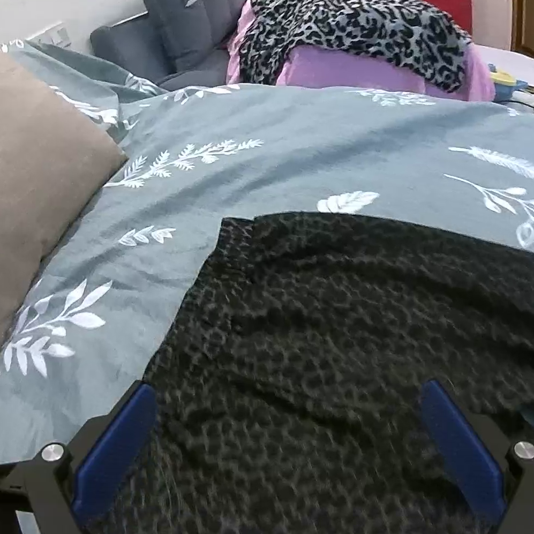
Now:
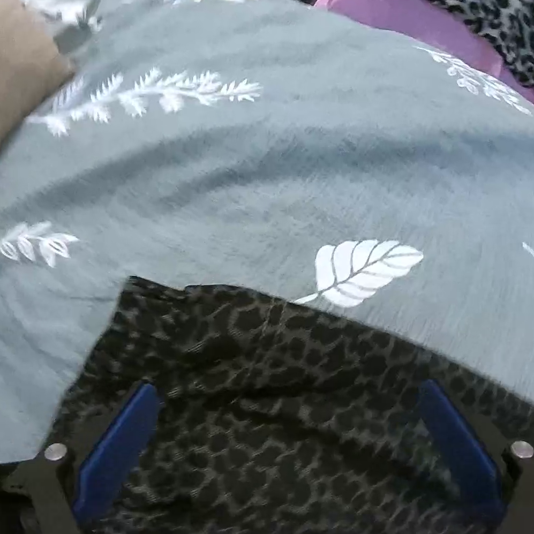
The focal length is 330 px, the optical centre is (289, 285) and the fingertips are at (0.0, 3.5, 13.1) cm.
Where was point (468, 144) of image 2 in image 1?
[389, 134]
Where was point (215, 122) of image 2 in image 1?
[242, 158]
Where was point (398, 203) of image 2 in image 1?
[355, 174]
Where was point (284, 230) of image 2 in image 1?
[296, 198]
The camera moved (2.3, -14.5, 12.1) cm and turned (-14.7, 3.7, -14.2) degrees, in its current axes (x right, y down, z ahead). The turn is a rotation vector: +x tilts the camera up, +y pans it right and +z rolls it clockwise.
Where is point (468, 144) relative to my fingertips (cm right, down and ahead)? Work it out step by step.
Match in image 1: (389, 134)
Lens distortion: large, but it has little effect on this depth
With the camera's turn undone = (389, 134) rotated by (14.7, -3.7, 14.2) degrees = (430, 54)
Parallax in y = 54 − 144 = -90 px
Pixels from centre = 54 − 285 = -231 px
Depth = (focal length × move down − pixels from centre × move ahead) / parallax = (330 × (-14.5) − (-231) × 12.1) / (-90) = (-4785 − (-2795.1)) / (-90) = -1989.9 / (-90) = 22.1 cm
Right of the camera ≈ 14.5 cm
Down from the camera ≈ -11.5 cm
Offset = (right, down, depth) − fingertips = (14.5, -11.5, 22.1) − (0.0, 3.5, 13.1) = (14.5, -15.0, 9.0) cm
Between the fingers? no
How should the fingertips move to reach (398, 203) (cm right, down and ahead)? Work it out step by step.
Match in image 1: (355, 174)
Lens distortion: small
With the camera's turn undone = (355, 174) rotated by (14.7, -3.7, 14.2) degrees = (379, 92)
Parallax in y = 92 − 203 = -111 px
Pixels from centre = 92 − 285 = -193 px
Depth = (focal length × move down − pixels from centre × move ahead) / parallax = (330 × (-14.5) − (-193) × 12.1) / (-111) = (-4785 − (-2335.3)) / (-111) = -2449.7 / (-111) = 22.1 cm
Right of the camera ≈ 7.8 cm
Down from the camera ≈ -5.8 cm
Offset = (right, down, depth) − fingertips = (7.8, -5.8, 22.1) − (0.0, 3.5, 13.1) = (7.8, -9.3, 9.0) cm
Between the fingers? no
